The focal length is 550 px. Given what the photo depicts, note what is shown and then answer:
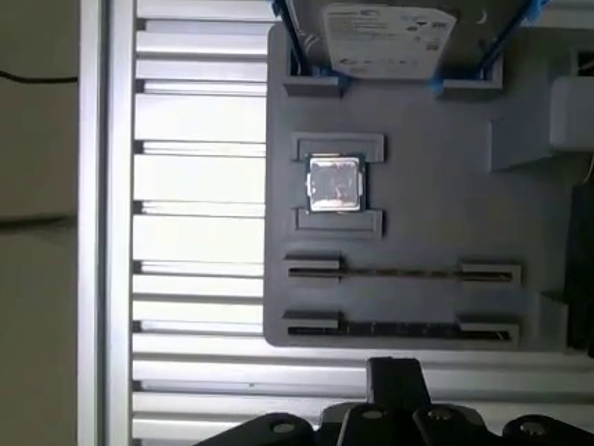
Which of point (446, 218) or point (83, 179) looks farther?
point (83, 179)

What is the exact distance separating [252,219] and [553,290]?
19.8 cm

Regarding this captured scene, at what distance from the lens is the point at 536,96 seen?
22.7 cm

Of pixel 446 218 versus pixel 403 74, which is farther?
pixel 446 218

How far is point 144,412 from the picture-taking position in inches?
14.78

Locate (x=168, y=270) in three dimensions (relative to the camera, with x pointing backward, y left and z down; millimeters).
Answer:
(-370, 84, 32)

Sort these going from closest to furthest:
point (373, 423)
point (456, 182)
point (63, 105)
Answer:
1. point (373, 423)
2. point (456, 182)
3. point (63, 105)

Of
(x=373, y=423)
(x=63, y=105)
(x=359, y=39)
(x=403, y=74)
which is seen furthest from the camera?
(x=63, y=105)

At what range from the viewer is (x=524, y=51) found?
0.334 meters

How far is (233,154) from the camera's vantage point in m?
0.362

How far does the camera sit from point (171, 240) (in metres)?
0.368

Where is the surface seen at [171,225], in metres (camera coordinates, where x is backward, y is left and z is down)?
(-0.368, 0.081, 0.001)

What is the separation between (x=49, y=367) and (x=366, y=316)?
1095 mm

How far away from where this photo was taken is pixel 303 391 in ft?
1.190

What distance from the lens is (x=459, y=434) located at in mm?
103

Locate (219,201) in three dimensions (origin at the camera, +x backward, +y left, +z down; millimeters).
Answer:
(-364, 50, -14)

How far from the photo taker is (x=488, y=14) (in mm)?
224

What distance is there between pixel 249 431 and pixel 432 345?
0.258 m

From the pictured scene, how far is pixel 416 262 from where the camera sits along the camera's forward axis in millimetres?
342

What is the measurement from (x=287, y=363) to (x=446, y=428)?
10.41 inches

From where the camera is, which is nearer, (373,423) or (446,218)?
(373,423)

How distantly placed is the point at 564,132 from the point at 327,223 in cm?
16.6

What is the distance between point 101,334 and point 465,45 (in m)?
0.290
